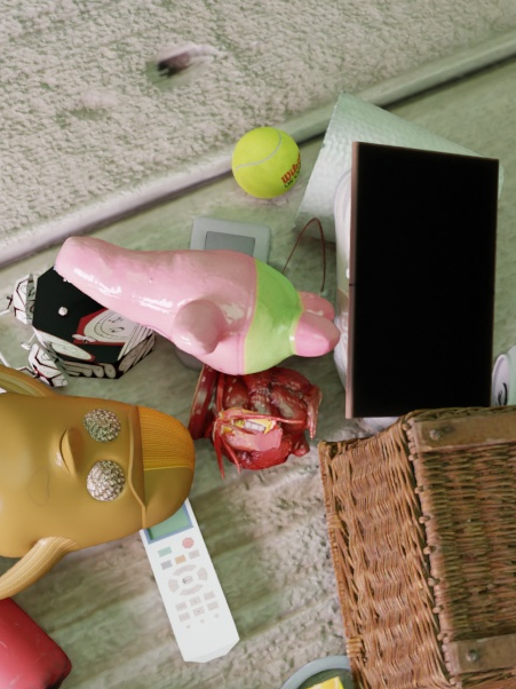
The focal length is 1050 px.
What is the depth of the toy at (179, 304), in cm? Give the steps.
Opposite edges: (69, 237), (283, 360)
Physical size ≈ 20.3 cm
Size in pixels = sqrt((283 - 69)^2 + (360 - 237)^2) = 247 px
Depth = focal length * physical size / size in pixels = 1050 * 20.3 / 247 = 86.3 cm
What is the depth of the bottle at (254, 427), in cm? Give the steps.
Opposite edges: (188, 421), (317, 421)
Physical size ≈ 11.1 cm
Size in pixels = 317 - 188 = 129 px
Depth = focal length * physical size / size in pixels = 1050 * 11.1 / 129 = 90.3 cm
